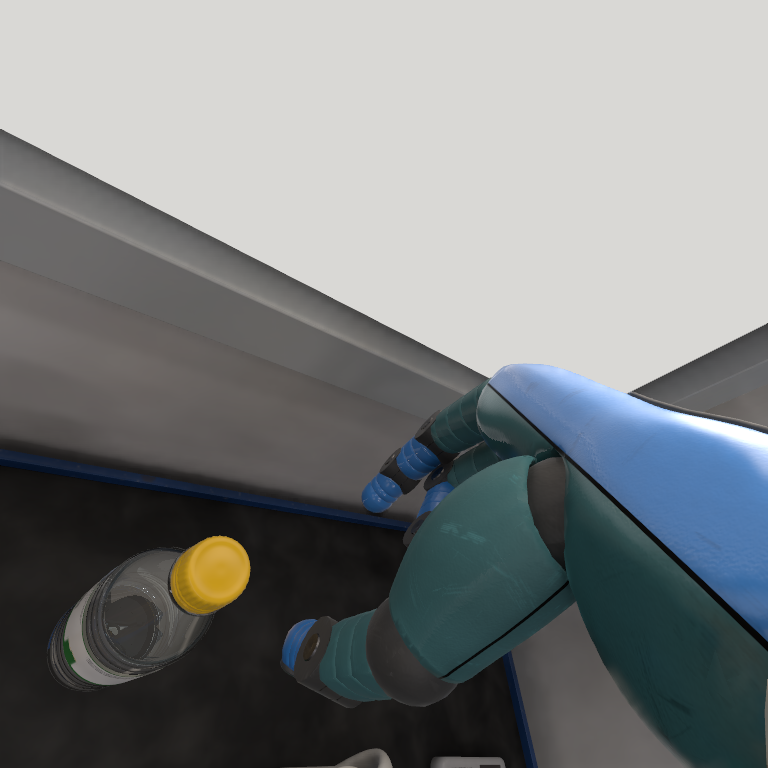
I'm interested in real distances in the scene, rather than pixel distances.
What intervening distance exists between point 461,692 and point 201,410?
1.478 ft

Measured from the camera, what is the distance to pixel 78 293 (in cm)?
24.2

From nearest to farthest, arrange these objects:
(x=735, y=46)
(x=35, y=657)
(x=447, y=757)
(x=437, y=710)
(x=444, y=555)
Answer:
1. (x=444, y=555)
2. (x=735, y=46)
3. (x=35, y=657)
4. (x=447, y=757)
5. (x=437, y=710)

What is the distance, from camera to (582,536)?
0.068m

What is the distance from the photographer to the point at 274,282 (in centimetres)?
23.1

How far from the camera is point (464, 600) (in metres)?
0.081

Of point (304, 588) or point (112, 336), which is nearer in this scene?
point (112, 336)

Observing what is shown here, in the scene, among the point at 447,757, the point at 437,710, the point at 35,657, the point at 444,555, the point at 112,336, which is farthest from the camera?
the point at 437,710

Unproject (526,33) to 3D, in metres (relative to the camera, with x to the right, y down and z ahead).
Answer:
(0.052, -0.129, 0.162)

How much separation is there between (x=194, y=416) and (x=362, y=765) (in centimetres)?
31.8

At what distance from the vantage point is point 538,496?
0.263 feet

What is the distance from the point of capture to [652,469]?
0.210ft

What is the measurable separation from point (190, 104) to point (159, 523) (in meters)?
0.351

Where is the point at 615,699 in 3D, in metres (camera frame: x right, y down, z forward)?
(0.287, 0.392, 0.547)

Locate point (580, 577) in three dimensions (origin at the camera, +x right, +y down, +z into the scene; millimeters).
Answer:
(30, 30, 68)

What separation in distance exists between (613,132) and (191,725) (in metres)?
0.474

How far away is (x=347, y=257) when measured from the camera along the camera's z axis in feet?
0.773

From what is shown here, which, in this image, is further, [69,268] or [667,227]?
[667,227]

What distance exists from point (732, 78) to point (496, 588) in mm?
229

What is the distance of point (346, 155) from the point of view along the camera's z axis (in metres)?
0.191

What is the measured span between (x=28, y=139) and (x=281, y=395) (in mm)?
206

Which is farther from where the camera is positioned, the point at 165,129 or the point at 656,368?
the point at 656,368

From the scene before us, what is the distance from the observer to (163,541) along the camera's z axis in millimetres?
392
